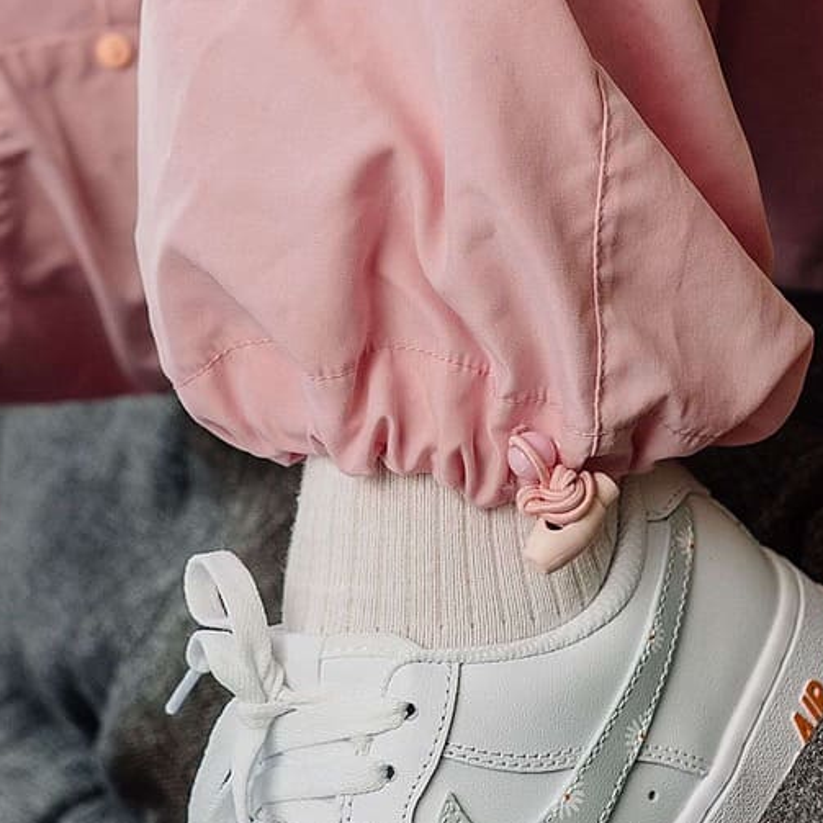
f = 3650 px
Calculate the distance from the white shoelace located at (275, 814) to the white ribbed sock located at (424, 562).
A. 62 millimetres
B. 29 millimetres
Answer: A
Estimate how far from the lens the white shoelace located at (275, 814) is.
A. 769 millimetres
B. 470 millimetres
C. 1259 millimetres
Answer: A
From this vantage point, how far off is the surface at (719, 319)?
A. 739 millimetres
B. 528 millimetres
Answer: A
Work out how far the surface at (650, 318) is from the camera's viewpoint.
A. 1467 millimetres
B. 733 millimetres
C. 2933 millimetres
Answer: B
How far does the surface at (719, 319) sit from the surface at (583, 756)?
A. 49 millimetres
B. 98 millimetres
Answer: B
What is the depth value of the white ribbed sock located at (424, 562)?
A. 397 millimetres
B. 764 millimetres
Answer: B
